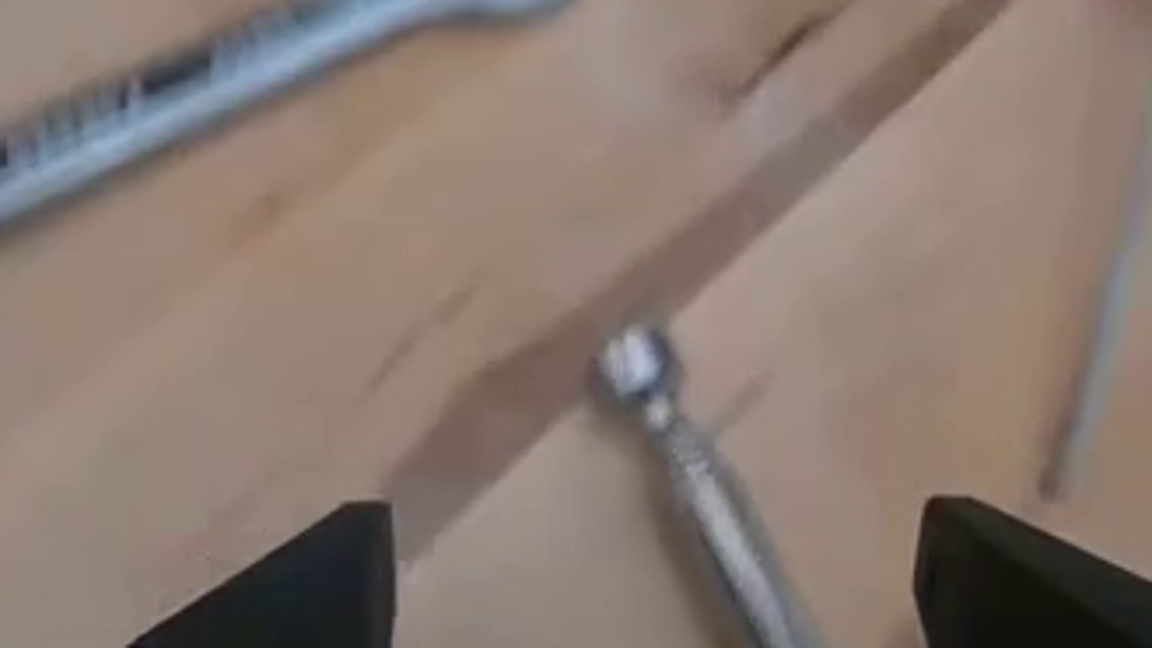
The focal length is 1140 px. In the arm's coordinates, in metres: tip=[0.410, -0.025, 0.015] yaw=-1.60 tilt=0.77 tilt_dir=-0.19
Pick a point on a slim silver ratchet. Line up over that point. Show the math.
Slim silver ratchet: pixel (775, 611)
Where the gripper would land: (612, 606)
Gap right in the picture ~ 0.017 m
Gap up in the picture ~ -0.002 m
Picture right, in the arm's axes = (cos(yaw), sin(yaw)) = (cos(-1.60), sin(-1.60)) = (-0.029, -1.000)
Picture up, in the arm's axes = (-sin(yaw), cos(yaw)) = (1.000, -0.029)
Move = gap right * picture right + gap up * picture up = 0.017 * (-0.029, -1.000) + (-0.002) * (1.000, -0.029) = (-0.002, -0.017) m
New position = tip + move = (0.410, -0.025) + (-0.002, -0.017) = (0.408, -0.042) m
Distance to move = sqrt((-0.002)**2 + (-0.017)**2) = 0.017 m
Lined up before moving (within 0.02 m)? 0.017 < 0.02, so yes
